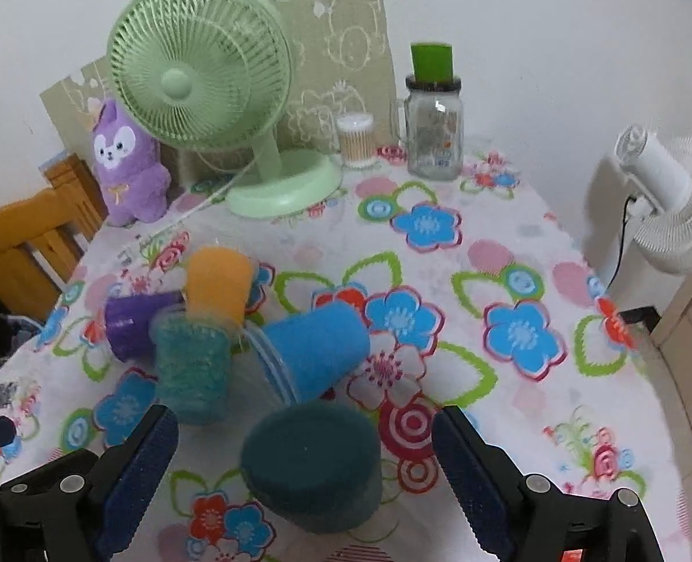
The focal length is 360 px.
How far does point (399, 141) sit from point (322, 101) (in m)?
0.148

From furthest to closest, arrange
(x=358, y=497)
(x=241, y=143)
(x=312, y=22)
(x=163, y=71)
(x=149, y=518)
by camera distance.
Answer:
(x=312, y=22)
(x=241, y=143)
(x=163, y=71)
(x=149, y=518)
(x=358, y=497)

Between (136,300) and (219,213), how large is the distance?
0.756ft

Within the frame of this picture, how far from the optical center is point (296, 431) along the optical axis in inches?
5.72

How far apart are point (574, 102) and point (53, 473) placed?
0.821m

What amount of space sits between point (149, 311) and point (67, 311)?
0.238 metres

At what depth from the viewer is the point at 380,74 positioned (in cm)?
49.3

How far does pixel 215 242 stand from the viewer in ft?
1.440

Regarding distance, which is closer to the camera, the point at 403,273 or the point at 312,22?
the point at 403,273

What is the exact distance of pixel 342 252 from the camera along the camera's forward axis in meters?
0.390

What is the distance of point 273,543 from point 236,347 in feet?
0.590

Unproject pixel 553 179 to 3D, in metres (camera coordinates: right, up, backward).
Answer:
(0.441, 0.220, -0.636)

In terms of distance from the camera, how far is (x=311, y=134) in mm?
558

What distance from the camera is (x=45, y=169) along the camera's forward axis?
19.64 inches

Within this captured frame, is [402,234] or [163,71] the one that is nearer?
[163,71]

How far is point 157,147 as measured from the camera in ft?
1.569

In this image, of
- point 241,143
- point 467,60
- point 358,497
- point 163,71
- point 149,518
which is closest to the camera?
point 358,497

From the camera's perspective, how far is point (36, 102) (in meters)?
0.401

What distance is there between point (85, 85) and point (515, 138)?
772mm

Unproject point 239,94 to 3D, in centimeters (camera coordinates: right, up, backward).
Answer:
(-9.9, 18.7, -30.6)

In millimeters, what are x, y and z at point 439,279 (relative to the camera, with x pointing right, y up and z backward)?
(93, 2, -345)

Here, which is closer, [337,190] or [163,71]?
[163,71]

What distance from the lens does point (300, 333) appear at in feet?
0.788
